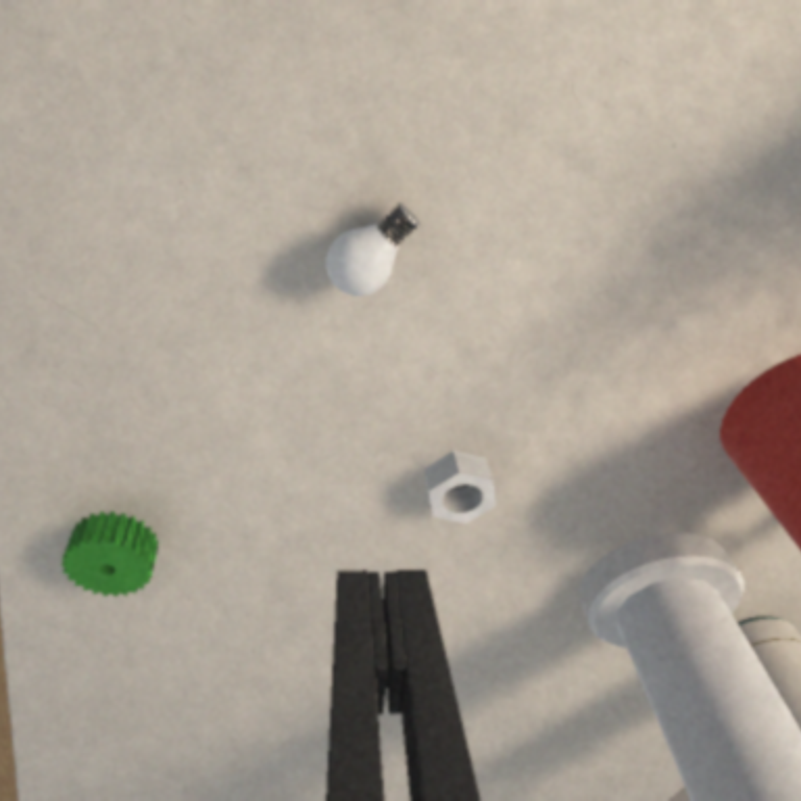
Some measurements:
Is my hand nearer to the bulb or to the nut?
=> The bulb.
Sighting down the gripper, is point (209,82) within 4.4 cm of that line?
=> No.
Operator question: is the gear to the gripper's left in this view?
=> Yes.
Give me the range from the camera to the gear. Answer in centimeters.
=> 34.5 cm.
